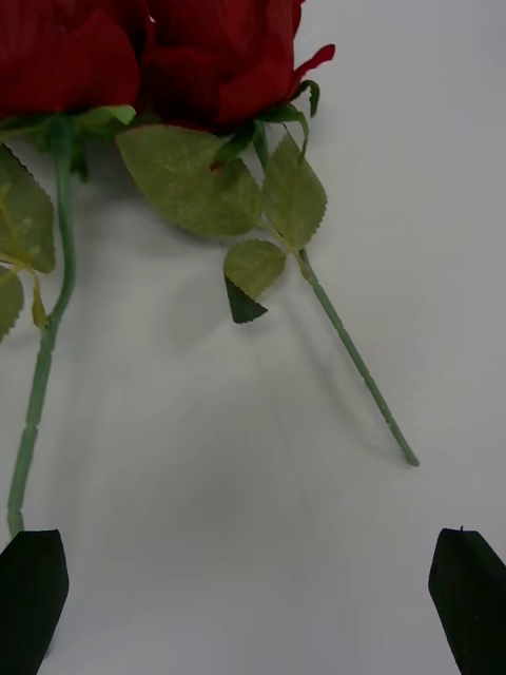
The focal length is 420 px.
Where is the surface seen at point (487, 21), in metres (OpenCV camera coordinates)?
(0.169, -0.226, 0.292)

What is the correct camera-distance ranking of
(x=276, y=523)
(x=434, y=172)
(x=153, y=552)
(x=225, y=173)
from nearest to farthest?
(x=225, y=173)
(x=153, y=552)
(x=276, y=523)
(x=434, y=172)

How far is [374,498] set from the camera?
27.7 centimetres

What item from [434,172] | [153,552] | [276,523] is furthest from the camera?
[434,172]

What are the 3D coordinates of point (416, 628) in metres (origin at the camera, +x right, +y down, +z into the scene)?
(0.123, 0.216, 0.303)

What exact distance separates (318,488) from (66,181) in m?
0.216

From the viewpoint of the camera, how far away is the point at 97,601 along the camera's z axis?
0.206m

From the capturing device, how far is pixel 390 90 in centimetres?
26.1

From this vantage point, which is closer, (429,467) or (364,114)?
(364,114)

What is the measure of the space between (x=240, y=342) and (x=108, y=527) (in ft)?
0.382

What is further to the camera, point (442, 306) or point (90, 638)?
point (442, 306)

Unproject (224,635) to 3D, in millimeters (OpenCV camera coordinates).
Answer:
(-15, 173, 237)

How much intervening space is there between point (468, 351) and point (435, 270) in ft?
0.226

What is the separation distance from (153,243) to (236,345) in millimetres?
69

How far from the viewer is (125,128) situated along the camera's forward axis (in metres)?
0.165

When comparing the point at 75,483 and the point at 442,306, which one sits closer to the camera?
the point at 75,483

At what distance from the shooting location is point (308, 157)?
24.0cm

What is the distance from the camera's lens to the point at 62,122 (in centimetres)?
14.7

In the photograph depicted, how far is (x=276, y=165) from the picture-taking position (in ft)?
0.615

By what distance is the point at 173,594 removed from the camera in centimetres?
22.3

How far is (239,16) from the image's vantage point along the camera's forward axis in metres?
0.155

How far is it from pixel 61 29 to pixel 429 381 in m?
0.278

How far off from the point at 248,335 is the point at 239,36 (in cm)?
13.7
